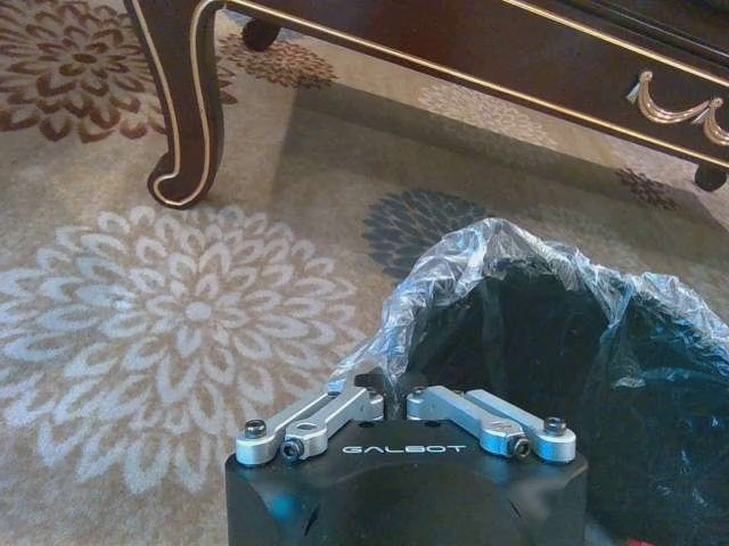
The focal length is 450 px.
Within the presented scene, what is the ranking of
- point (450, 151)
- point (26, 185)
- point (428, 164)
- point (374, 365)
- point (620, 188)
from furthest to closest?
point (620, 188), point (450, 151), point (428, 164), point (26, 185), point (374, 365)

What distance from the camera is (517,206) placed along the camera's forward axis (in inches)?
40.85

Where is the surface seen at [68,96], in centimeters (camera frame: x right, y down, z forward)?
(-53.8, -33.1, 80.2)

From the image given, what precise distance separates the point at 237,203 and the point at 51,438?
0.432 meters

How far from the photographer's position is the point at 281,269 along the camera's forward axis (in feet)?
2.219

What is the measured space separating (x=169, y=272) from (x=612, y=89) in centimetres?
62.9

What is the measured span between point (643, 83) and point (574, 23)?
130 millimetres

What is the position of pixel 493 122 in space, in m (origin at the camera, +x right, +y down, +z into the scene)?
(0.383, -0.475, 1.353)

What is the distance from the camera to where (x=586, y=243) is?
101.1 cm

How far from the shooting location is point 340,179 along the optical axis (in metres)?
0.888

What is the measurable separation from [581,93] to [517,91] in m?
0.083

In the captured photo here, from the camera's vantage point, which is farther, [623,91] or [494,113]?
[494,113]

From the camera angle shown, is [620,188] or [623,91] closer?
[623,91]

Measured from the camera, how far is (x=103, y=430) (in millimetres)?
450

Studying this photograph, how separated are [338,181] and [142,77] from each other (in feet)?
1.531

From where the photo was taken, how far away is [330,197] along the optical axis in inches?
32.94

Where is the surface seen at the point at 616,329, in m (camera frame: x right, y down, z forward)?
(0.146, 0.029, 0.260)

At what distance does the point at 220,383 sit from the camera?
52.3cm

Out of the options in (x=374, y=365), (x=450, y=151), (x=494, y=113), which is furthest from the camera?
(x=494, y=113)

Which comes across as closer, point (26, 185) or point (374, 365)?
point (374, 365)

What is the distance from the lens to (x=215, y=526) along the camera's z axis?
1.390 ft

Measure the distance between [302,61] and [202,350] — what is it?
95.8 centimetres

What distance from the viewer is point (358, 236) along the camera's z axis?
785mm
